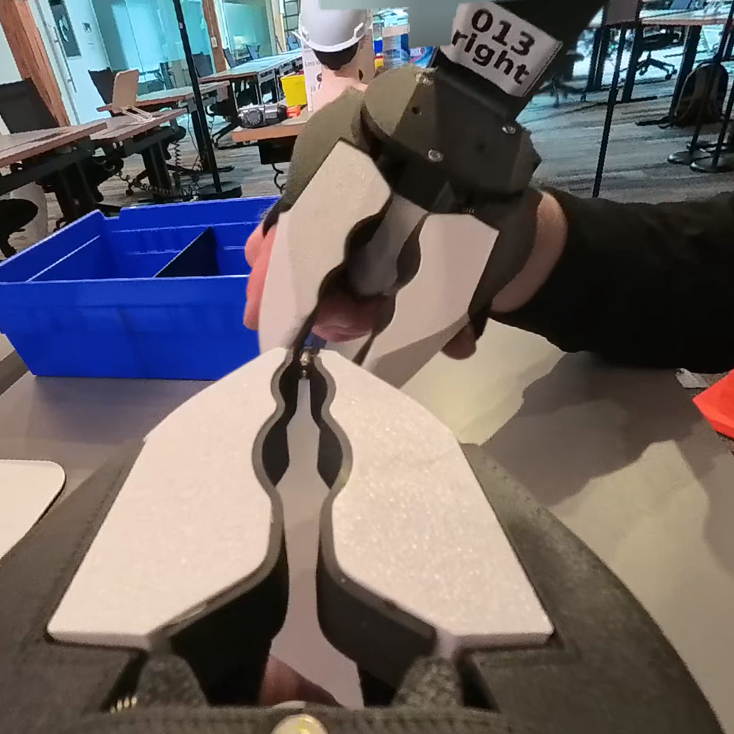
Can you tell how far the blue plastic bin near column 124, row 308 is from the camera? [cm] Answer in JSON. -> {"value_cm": 39.3}
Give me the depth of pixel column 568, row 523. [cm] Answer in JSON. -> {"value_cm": 29.4}
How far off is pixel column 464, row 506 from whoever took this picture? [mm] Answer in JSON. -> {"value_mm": 82}
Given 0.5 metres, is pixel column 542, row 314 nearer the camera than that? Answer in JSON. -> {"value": true}
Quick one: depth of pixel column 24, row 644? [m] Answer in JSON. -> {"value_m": 0.055}
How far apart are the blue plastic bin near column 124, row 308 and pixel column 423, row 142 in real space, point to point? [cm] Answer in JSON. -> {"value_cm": 29.4}
